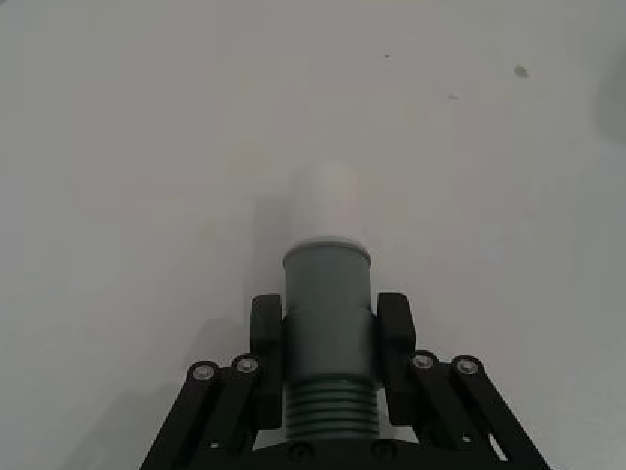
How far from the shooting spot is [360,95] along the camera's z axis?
7.98 inches

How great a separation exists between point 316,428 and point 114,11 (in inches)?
7.01

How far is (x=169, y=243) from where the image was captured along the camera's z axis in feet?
0.603

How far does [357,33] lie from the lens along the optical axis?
216 millimetres

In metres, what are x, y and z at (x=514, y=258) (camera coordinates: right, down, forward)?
(0.061, 0.007, 0.180)

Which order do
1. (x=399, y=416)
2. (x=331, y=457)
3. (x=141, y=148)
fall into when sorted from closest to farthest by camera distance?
1. (x=331, y=457)
2. (x=399, y=416)
3. (x=141, y=148)

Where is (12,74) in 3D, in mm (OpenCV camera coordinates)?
(-111, -59, 216)

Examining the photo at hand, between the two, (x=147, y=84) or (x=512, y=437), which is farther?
(x=147, y=84)

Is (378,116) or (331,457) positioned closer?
(331,457)

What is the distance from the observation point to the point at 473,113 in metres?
0.204

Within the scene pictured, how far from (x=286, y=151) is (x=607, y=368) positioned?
117 mm

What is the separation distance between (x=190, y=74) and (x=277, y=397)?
4.96 inches

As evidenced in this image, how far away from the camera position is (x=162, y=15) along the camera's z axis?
0.734ft

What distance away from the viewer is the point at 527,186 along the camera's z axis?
0.634ft

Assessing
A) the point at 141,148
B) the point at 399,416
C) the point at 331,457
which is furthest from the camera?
the point at 141,148

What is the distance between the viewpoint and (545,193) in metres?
0.193

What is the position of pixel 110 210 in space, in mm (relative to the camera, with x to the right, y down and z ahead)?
(-64, -8, 186)

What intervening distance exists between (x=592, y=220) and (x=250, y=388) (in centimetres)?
12.7

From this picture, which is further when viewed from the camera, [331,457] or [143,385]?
[143,385]

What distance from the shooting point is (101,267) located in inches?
6.99

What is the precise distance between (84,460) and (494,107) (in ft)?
0.561

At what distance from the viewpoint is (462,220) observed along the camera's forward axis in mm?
183

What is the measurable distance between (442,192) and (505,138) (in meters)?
0.034
